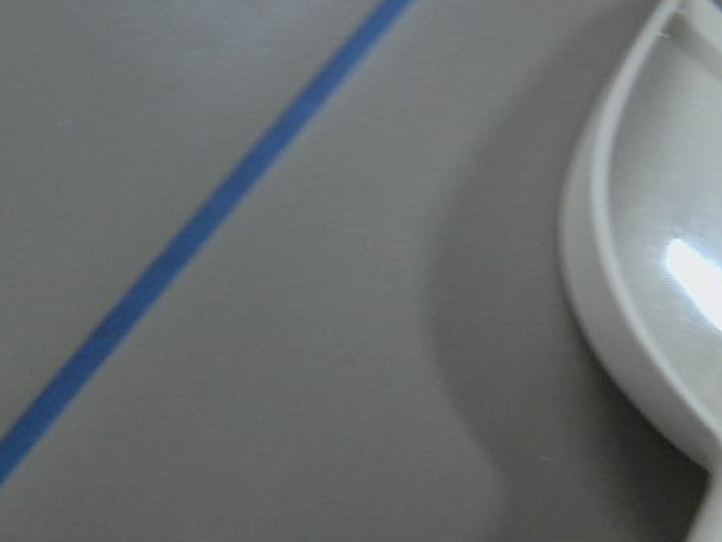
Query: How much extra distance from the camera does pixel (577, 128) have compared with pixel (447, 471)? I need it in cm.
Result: About 4.2 cm
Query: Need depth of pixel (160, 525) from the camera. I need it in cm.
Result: About 25.0 cm
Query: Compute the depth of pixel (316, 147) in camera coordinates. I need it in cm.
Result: About 28.4 cm
